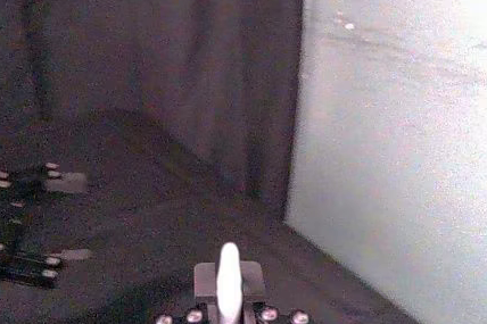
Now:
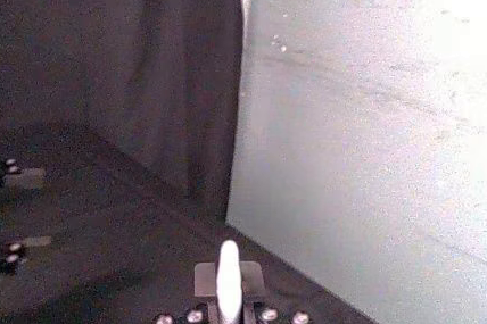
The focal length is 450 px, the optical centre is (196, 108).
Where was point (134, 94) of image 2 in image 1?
[188, 80]
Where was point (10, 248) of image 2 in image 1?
[47, 261]
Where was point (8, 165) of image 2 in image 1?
[48, 169]
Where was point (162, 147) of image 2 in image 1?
[218, 133]
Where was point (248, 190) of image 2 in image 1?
[310, 178]
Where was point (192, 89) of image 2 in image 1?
[249, 72]
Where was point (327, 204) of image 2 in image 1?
[397, 196]
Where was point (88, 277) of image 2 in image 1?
[136, 281]
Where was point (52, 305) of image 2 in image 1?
[100, 311]
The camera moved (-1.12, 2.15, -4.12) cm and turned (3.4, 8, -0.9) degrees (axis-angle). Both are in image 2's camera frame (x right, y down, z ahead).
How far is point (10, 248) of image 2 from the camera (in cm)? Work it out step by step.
Same point in image 1: (47, 261)
Lens distortion: small
Without the rotation = (47, 261) rotated by (-3.4, -8, 0.9) degrees = (-34, 299)
Shift in y = 299 - 248 = 51 px
Pixels from centre = 299 - 108 = 191 px
Depth = (focal length * move down - pixels from centre * move ahead) / shift = (450 * 2.15 - 191 * (-4.12)) / 51 = (967.5 - (-786.92)) / 51 = 1754.42 / 51 = 34.4 cm
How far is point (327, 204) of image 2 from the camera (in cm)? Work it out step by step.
Same point in image 1: (397, 196)
Lens distortion: small
Without the rotation = (397, 196) rotated by (-3.4, -8, 0.9) degrees = (326, 222)
Shift in y = 222 - 204 = 18 px
Pixels from centre = 222 - 108 = 114 px
Depth = (focal length * move down - pixels from centre * move ahead) / shift = (450 * 2.15 - 114 * (-4.12)) / 18 = (967.5 - (-469.68)) / 18 = 1437.18 / 18 = 79.8 cm
